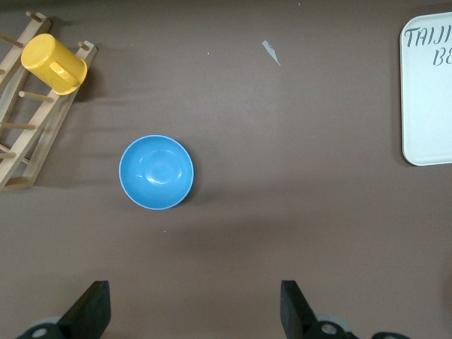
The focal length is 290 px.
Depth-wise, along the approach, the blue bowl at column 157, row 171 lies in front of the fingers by 39 cm.
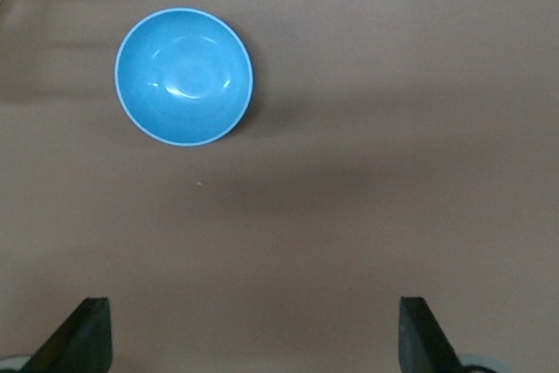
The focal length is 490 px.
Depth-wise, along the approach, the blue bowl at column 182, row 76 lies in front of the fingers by 35 cm.
